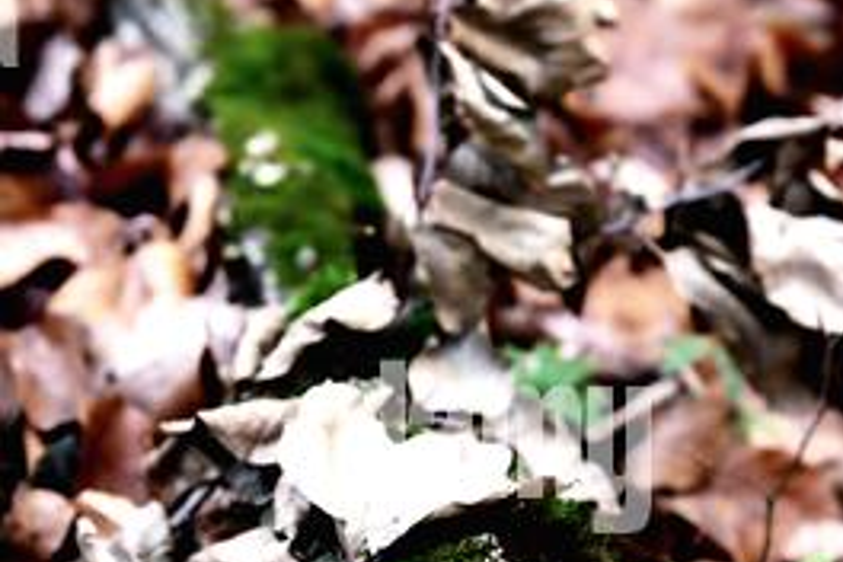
Which has the larger distance to the camera, the curled dry leaf at <381, 467> or the spot at <257, 260>?
Answer:
spot at <257, 260>
What's the distance to the thin branch at <793, 470> from the camera position? Give it in cm. Just the number.
Answer:
79.4
Find the distance between the spot at <52, 234> and the camera. Give it in cm. Just the number.
Answer:
84.1
